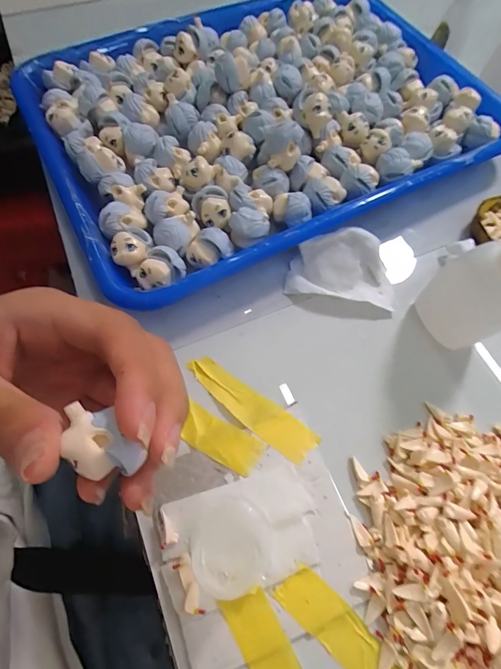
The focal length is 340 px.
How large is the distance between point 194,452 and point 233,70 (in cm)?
26.5

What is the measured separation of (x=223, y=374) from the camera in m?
0.20

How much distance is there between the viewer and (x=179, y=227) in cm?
20.6

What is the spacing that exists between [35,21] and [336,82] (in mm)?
425

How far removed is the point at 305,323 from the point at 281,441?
0.255 feet

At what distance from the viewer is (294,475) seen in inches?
6.84

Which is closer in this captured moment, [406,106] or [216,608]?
[216,608]

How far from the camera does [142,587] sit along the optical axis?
269mm

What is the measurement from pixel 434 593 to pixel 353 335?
133 millimetres

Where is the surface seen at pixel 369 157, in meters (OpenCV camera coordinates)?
(0.085, -0.126, 0.237)

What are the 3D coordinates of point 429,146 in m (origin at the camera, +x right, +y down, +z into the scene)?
(0.128, -0.134, 0.238)

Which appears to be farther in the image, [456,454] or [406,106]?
[406,106]

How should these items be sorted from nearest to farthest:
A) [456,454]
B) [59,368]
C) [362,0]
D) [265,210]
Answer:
1. [59,368]
2. [456,454]
3. [265,210]
4. [362,0]

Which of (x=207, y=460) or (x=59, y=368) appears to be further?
(x=207, y=460)

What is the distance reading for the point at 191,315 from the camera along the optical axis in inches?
7.86

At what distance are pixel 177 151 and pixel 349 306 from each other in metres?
0.16

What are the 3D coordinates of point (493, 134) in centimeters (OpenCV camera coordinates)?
(18.1, -14.8, 24.6)

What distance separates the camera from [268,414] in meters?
0.19

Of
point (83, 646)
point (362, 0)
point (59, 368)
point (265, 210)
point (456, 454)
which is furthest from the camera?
point (362, 0)

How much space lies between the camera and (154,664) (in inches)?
10.03

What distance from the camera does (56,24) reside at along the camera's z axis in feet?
1.30

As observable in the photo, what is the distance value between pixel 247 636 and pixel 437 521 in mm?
102

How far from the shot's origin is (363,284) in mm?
223
